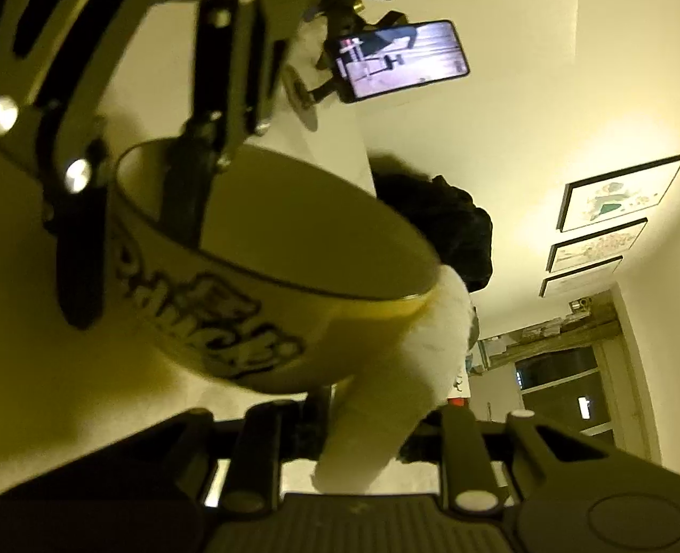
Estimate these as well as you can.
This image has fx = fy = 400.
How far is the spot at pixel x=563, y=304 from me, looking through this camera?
The depth is 3.52 meters.
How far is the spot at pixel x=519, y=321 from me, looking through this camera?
The depth is 3.74 meters.
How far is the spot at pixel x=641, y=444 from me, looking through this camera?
The depth is 3.36 meters.
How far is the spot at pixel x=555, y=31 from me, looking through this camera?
The depth is 0.84 meters.
